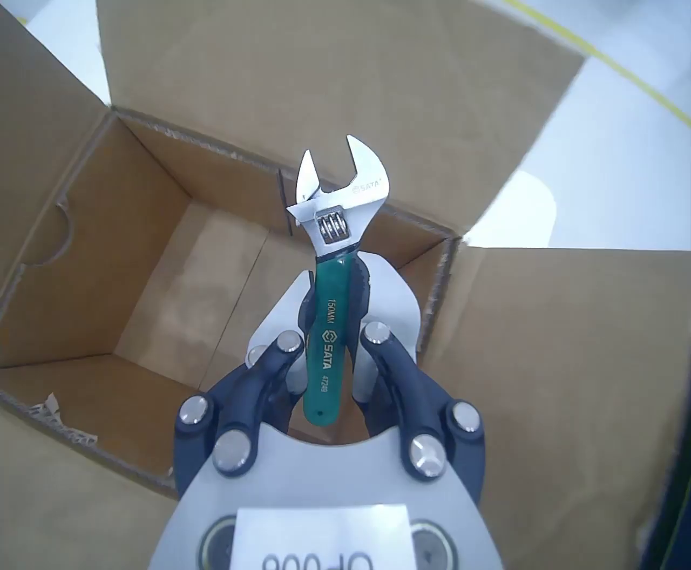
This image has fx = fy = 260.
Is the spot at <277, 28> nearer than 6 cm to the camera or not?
no
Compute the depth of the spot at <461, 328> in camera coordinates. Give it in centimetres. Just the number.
16.6
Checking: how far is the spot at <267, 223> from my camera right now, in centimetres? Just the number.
32.6
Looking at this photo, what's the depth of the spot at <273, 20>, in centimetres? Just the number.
14.0
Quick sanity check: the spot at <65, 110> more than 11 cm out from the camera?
yes
